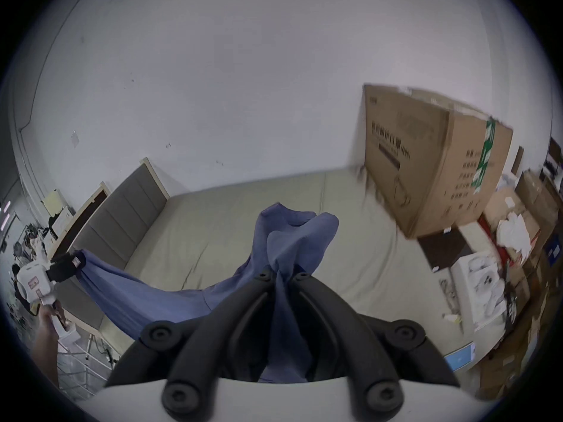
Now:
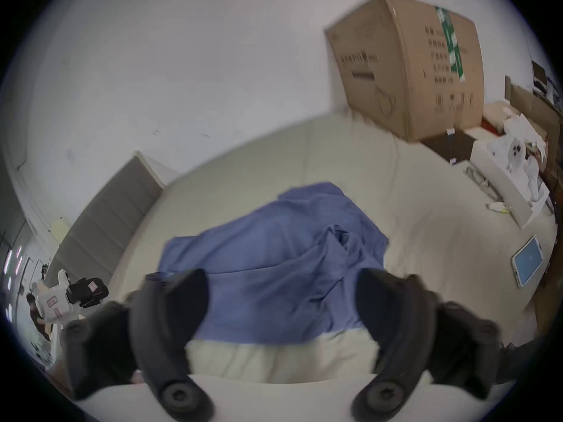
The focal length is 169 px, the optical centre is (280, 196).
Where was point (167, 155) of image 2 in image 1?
[177, 170]
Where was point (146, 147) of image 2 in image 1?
[155, 155]
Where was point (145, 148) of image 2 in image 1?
[154, 157]
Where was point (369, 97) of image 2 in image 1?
[387, 177]
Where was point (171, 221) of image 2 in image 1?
[181, 254]
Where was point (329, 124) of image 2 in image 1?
[343, 188]
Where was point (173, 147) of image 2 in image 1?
[184, 164]
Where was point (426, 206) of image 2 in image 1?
[397, 309]
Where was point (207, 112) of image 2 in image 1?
[226, 142]
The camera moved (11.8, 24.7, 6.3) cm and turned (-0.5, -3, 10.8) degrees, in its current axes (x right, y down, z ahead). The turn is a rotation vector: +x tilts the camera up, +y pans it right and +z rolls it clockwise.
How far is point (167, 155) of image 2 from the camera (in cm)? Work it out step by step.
Same point in image 1: (177, 170)
Lens distortion: too large to triangulate
Estimated depth ≈ 106.1 cm
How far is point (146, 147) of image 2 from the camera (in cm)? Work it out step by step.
Same point in image 1: (155, 155)
Lens distortion: too large to triangulate
Estimated depth ≈ 99.2 cm
